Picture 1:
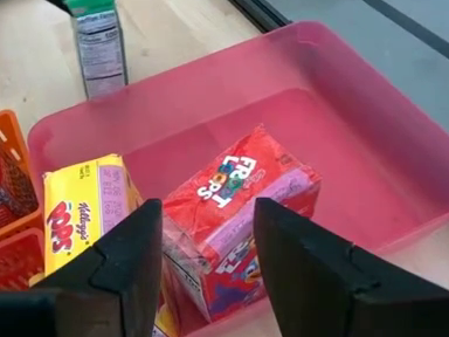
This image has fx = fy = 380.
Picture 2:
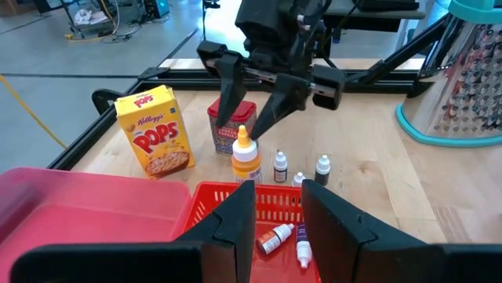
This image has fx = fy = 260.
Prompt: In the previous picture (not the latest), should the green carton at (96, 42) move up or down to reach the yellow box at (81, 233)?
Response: down

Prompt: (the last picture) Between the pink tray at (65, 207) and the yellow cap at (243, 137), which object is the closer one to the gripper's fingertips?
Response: the yellow cap

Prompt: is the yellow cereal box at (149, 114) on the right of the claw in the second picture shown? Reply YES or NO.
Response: NO

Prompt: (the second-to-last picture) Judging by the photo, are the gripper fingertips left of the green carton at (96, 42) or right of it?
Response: right

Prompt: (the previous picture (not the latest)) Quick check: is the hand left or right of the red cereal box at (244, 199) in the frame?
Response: left

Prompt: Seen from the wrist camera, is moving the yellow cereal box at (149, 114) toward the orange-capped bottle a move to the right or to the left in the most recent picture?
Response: right

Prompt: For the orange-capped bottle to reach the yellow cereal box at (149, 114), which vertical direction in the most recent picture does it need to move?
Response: up

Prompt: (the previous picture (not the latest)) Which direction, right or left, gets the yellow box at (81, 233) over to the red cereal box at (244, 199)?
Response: right

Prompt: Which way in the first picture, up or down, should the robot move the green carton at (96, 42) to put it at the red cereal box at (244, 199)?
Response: down

